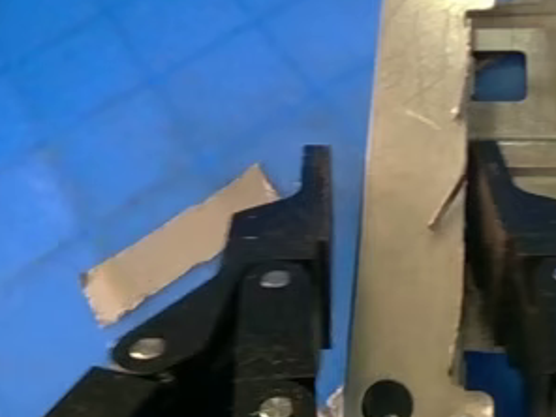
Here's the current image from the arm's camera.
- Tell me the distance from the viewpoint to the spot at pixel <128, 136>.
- 23.8 centimetres.
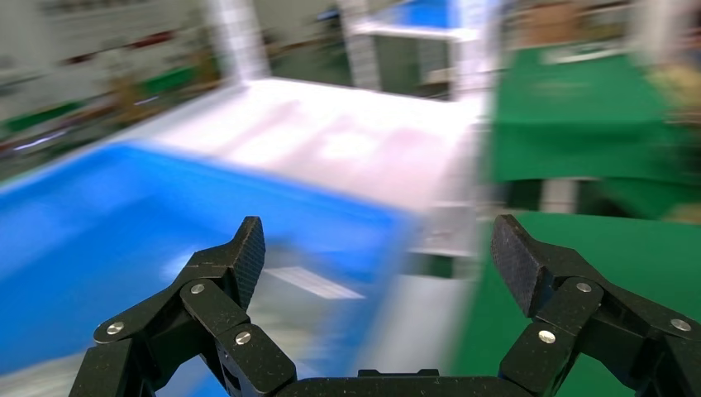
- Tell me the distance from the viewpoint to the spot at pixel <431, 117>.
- 67.6 centimetres.
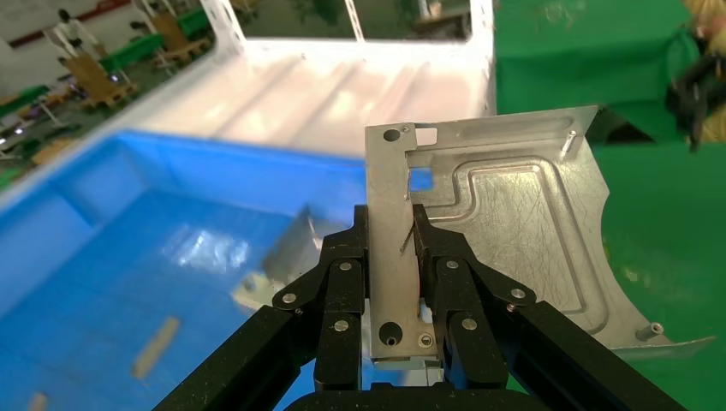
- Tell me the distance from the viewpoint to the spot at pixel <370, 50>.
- 72.5 centimetres.
